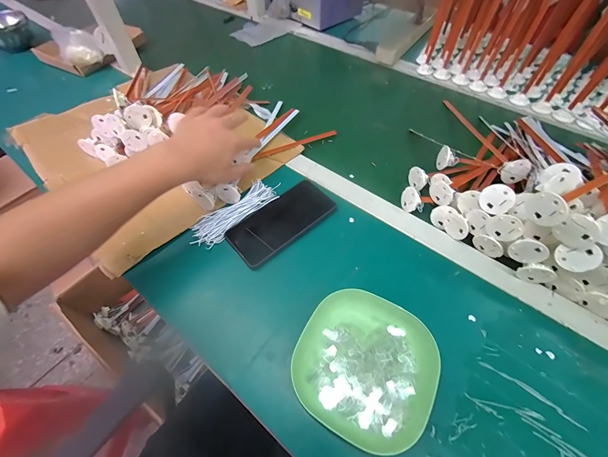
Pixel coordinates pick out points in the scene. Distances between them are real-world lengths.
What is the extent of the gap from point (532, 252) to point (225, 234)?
1.313 feet

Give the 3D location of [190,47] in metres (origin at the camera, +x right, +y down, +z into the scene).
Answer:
(-0.338, -0.538, 0.829)

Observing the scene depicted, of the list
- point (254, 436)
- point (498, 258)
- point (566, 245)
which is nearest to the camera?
point (566, 245)

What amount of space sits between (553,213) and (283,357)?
34.0cm

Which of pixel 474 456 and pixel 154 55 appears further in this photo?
pixel 154 55

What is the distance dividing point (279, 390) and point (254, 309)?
0.10 meters

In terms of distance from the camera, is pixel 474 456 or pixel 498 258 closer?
pixel 474 456

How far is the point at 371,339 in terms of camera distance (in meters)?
0.33

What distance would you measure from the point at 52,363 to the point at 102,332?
0.24 meters

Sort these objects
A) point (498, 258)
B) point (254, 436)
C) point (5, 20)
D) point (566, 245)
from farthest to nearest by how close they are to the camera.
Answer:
point (5, 20)
point (254, 436)
point (498, 258)
point (566, 245)

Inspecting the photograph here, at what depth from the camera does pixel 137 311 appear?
95.9 cm

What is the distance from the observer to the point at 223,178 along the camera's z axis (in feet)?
1.28

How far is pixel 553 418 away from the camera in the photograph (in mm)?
285

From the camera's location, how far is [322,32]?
0.79 meters

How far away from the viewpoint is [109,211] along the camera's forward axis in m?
0.30

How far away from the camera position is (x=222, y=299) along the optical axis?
1.213 feet

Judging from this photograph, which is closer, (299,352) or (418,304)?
(299,352)

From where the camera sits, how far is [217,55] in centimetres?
79.9

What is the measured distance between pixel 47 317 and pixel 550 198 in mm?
1452

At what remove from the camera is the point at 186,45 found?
0.84m

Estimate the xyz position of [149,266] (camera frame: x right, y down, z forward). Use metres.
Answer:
(-0.215, 0.052, 0.387)

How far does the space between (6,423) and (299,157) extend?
2.280 ft

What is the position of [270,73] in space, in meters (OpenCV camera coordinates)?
(-0.097, -0.450, 0.809)
